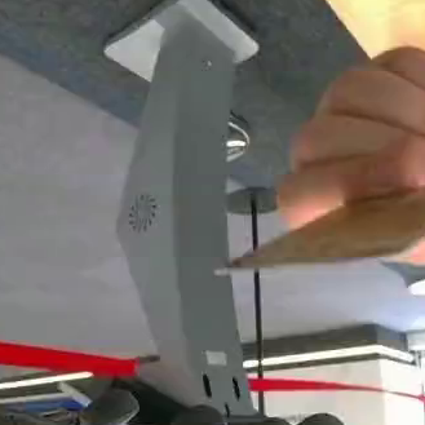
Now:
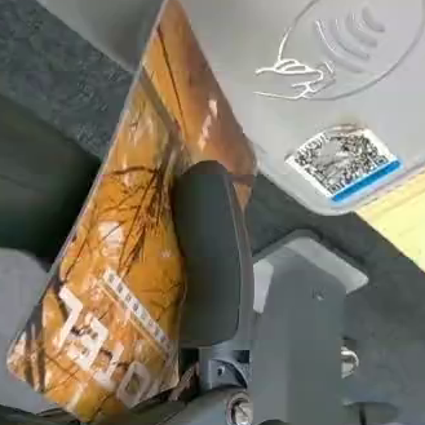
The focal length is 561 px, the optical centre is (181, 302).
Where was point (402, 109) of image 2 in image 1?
out of view
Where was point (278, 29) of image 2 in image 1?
out of view
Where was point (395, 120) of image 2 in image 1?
out of view
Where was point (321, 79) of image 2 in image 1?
out of view
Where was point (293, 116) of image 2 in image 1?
out of view
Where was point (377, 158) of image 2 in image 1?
out of view
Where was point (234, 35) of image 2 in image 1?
out of view
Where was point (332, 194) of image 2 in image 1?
out of view
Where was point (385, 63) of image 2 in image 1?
out of view
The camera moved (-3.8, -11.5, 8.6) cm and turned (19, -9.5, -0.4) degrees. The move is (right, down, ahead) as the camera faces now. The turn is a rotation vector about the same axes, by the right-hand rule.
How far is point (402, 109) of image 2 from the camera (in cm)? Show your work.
Match in image 1: out of view, so can't triangulate
Depth by eye ≈ 14.2 cm
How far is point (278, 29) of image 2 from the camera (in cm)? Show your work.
Match in image 1: out of view, so can't triangulate
Depth by eye ≈ 12.6 cm
